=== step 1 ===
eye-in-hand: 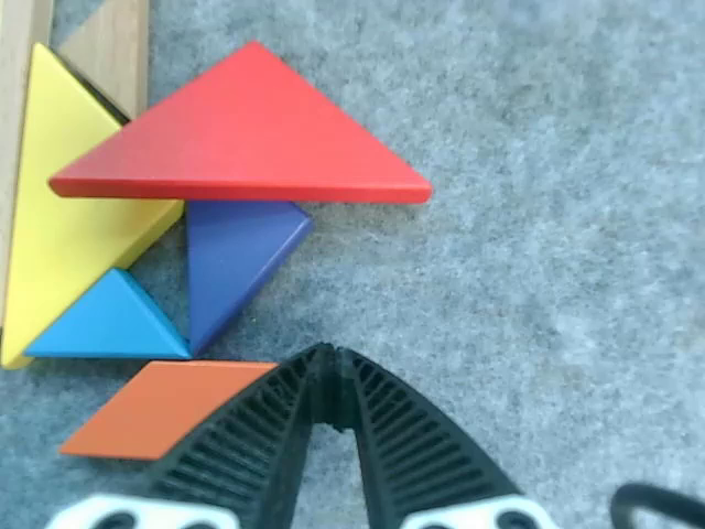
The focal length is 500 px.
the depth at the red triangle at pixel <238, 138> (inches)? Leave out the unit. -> 5.1
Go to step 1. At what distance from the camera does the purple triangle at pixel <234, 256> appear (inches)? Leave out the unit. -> 5.2
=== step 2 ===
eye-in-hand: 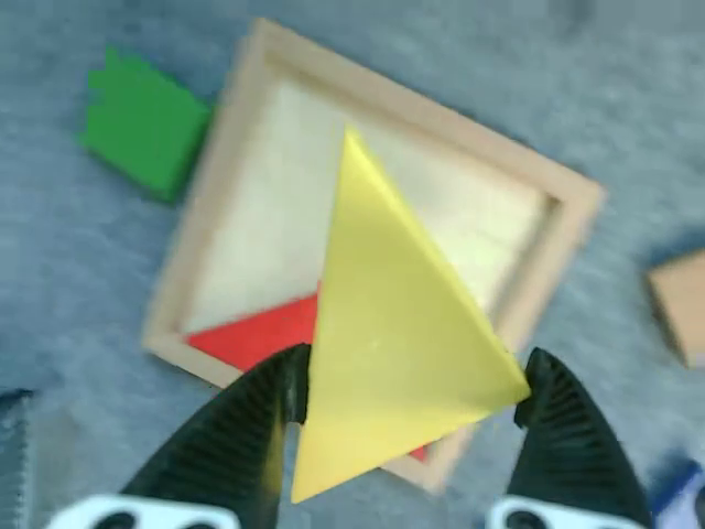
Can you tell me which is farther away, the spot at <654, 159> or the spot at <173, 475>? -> spot at <654, 159>
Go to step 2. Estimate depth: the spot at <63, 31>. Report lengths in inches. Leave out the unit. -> 6.9
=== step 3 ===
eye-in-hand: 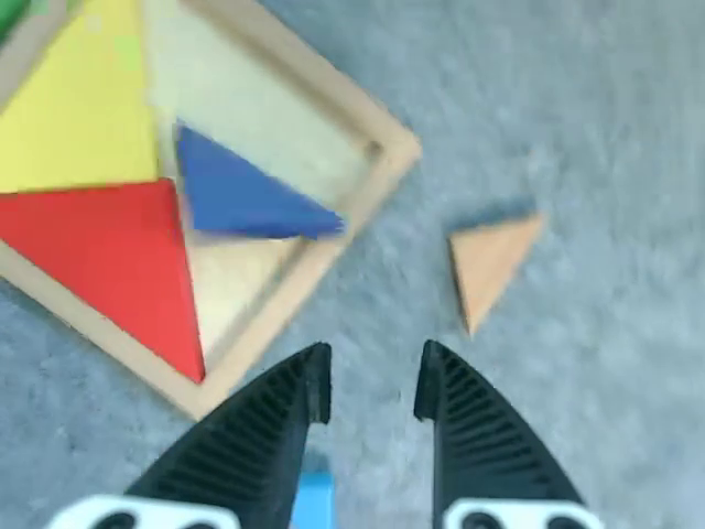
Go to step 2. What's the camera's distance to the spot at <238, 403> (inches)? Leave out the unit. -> 3.8
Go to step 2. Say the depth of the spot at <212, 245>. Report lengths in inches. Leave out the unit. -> 6.9
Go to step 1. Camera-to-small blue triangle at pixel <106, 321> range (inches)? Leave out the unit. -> 5.2
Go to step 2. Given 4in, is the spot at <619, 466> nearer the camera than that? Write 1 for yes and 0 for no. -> 1
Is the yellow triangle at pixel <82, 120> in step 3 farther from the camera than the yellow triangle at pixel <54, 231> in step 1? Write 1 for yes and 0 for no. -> 1
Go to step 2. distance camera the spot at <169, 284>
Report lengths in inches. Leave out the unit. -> 6.9
